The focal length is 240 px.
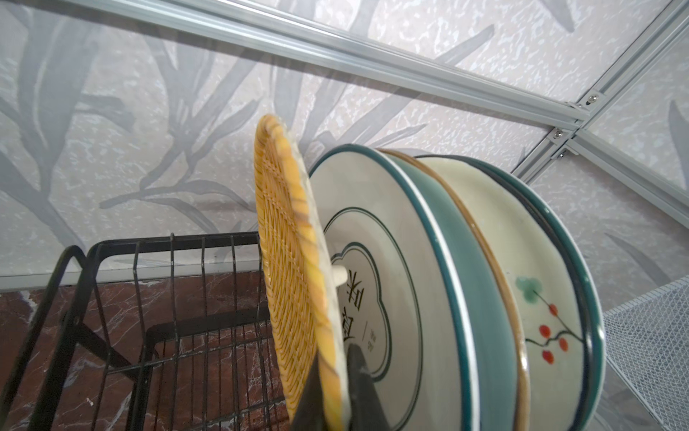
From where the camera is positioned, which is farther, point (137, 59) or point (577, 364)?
point (137, 59)

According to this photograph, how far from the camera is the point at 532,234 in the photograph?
11.9 centimetres

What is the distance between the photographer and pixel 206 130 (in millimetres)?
311

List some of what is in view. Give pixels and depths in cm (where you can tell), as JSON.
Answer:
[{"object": "dish rack", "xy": [167, 239]}, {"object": "berry sprig", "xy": [523, 279], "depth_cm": 12.4}, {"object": "orange woven-pattern plate", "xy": [291, 261]}, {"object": "teal-rimmed emblem plate", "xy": [372, 261], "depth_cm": 14.5}, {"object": "pale teal plate", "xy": [481, 299], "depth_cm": 8.2}]

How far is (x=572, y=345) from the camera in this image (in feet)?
0.35

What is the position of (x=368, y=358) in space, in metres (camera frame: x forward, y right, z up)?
(0.150, 0.019, -0.082)

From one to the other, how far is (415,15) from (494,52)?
14.1 cm

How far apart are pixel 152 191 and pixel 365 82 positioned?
334 millimetres

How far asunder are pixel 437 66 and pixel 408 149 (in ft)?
0.47

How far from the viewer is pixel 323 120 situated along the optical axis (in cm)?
34.4

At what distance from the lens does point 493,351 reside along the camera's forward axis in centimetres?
7.8

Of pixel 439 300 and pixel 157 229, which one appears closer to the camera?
pixel 439 300

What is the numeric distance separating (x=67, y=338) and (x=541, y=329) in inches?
11.11

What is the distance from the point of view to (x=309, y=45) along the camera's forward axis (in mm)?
244

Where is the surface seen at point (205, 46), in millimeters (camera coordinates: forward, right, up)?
(251, -136, 164)

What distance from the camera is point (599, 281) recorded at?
43.6 centimetres

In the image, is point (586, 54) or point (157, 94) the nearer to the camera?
point (157, 94)

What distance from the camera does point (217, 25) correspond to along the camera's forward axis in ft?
0.69
